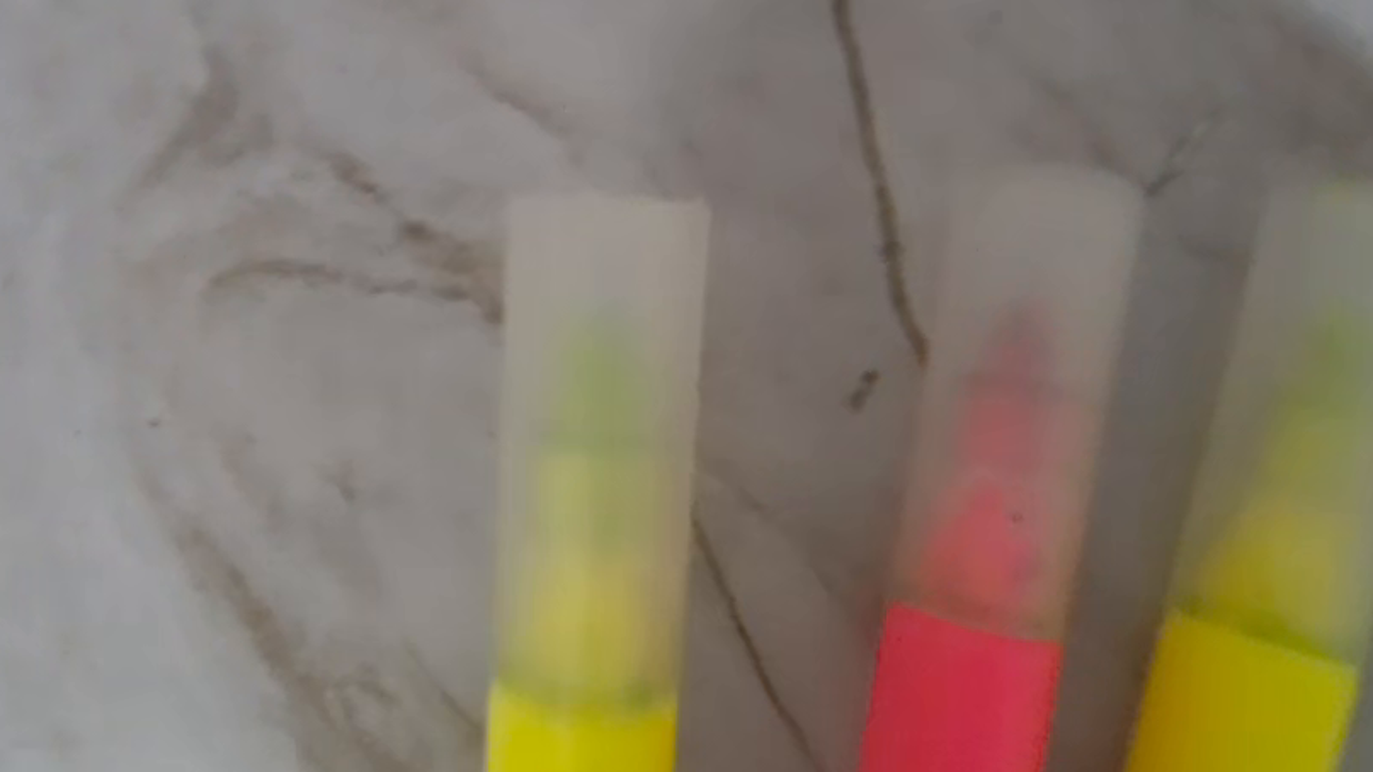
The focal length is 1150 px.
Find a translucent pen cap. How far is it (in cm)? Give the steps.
Position in the image: (1030, 300)
Opposite edges: (972, 625), (1055, 168)
Size in pixels = sqrt((1055 - 972)^2 + (625 - 168)^2) = 464 px
True size ≈ 4.0 cm
Distance from the camera = focal length * true size / size in pixels = 1150 * 4.0 / 464 = 9.9 cm
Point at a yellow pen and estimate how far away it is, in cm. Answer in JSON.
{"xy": [1360, 257], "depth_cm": 10.3}
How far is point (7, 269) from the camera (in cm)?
11.4
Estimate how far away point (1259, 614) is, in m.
0.097
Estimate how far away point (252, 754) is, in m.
0.113
